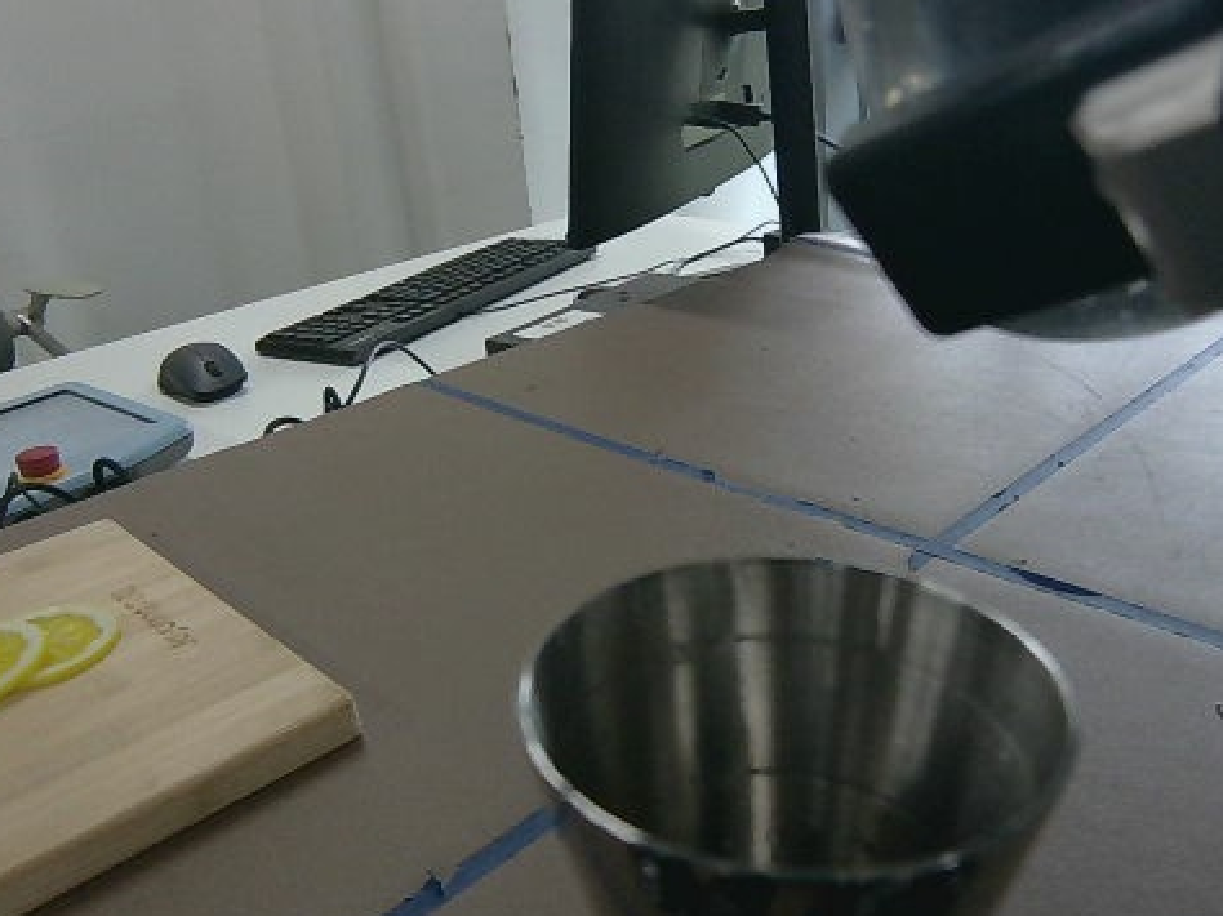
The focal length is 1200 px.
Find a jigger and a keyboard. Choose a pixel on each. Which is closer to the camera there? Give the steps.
Jigger: at (803, 759), depth ≈ 15.6 cm
Keyboard: at (429, 298), depth ≈ 133.2 cm
Comparison: 15.6 < 133.2
Closer: jigger
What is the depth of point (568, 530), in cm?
57.7
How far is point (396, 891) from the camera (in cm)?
36.0
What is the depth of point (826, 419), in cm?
68.5
